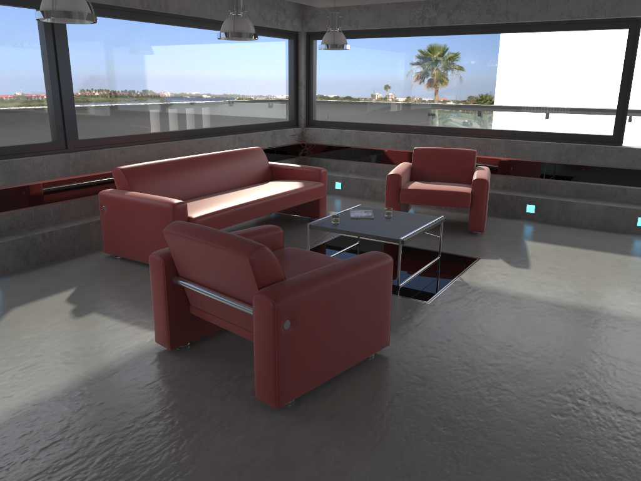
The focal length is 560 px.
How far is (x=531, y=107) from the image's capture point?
742 centimetres

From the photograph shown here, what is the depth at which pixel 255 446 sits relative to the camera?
2677mm

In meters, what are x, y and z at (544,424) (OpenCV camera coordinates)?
(1.16, 0.95, 2.88)

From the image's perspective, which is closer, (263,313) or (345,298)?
(263,313)

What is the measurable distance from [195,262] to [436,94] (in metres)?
5.84

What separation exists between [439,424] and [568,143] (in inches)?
218

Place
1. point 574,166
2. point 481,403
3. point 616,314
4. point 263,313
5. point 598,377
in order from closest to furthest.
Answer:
1. point 263,313
2. point 481,403
3. point 598,377
4. point 616,314
5. point 574,166

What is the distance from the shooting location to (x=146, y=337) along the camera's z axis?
3798 millimetres

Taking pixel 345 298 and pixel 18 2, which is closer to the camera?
pixel 345 298

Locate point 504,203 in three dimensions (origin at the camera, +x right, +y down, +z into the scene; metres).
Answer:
(2.43, -0.49, 7.32)

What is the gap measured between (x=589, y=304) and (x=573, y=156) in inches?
129

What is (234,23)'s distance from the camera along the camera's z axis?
5.10 m

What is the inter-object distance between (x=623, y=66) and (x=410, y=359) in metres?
5.33

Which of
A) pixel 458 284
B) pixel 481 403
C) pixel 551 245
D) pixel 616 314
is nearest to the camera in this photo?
pixel 481 403

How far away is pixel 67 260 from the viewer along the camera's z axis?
5.40 m

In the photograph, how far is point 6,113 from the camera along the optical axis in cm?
525

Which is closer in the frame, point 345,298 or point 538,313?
point 345,298

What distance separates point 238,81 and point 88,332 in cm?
500

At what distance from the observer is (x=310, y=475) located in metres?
2.49

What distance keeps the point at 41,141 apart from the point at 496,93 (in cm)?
570

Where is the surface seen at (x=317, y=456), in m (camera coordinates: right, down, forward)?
(-0.01, 1.02, 2.61)

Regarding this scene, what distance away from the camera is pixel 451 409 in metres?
3.00

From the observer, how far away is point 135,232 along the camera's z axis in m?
5.16
